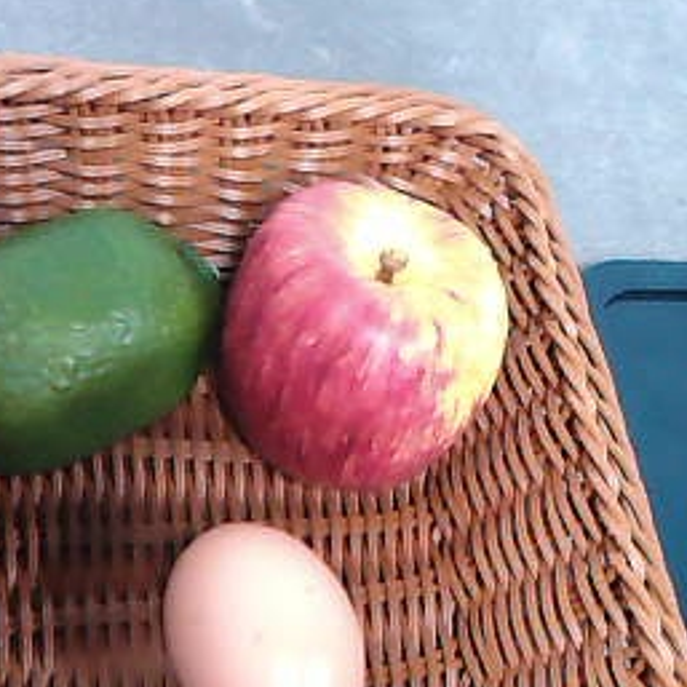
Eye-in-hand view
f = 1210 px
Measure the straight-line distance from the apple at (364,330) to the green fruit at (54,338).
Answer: About 70 millimeters, straight-line.
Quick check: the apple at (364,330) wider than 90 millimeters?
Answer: Nope
